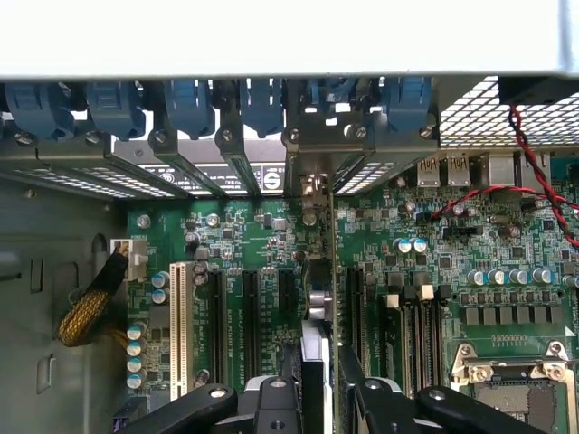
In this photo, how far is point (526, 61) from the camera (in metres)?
0.069

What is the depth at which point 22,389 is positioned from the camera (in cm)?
13.7

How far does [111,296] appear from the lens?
0.502ft

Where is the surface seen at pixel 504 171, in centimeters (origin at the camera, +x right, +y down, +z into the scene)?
(11.8, -2.7, 19.4)

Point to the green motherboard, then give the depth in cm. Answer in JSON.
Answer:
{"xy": [425, 227], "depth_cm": 21.9}

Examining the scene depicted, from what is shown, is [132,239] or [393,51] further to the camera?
[132,239]

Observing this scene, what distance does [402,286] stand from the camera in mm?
214

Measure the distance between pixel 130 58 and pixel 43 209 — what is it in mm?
116

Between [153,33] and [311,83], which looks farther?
[311,83]

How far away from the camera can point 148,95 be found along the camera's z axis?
0.334 feet

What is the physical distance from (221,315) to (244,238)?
4.8cm

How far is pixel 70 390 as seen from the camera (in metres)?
0.167

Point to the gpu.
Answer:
[332,272]

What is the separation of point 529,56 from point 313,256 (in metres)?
0.160

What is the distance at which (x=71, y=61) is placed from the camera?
66 millimetres

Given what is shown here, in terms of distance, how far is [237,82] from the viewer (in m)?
0.099

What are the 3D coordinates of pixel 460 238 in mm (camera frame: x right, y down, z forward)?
(106, 11, 219)

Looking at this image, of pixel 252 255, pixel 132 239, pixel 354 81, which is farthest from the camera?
pixel 252 255

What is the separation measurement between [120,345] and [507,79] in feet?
0.761
